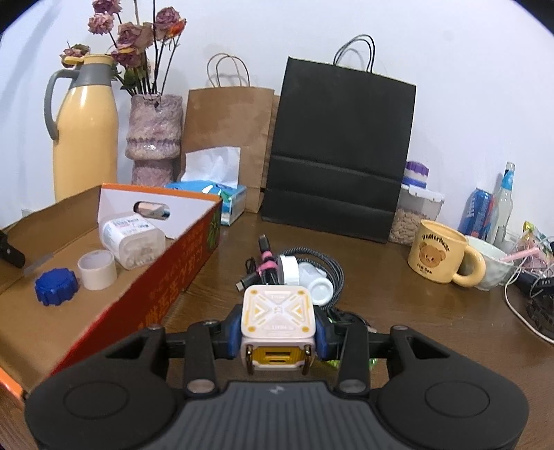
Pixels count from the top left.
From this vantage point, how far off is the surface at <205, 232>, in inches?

Roughly 11.5 in from the viewpoint.

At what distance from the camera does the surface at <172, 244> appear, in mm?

Estimated at 198 mm.

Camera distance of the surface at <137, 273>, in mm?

Its depth is about 272 mm.

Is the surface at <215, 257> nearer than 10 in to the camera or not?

no

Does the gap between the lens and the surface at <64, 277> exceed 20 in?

no

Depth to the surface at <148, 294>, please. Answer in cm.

Depth: 16.8 cm.

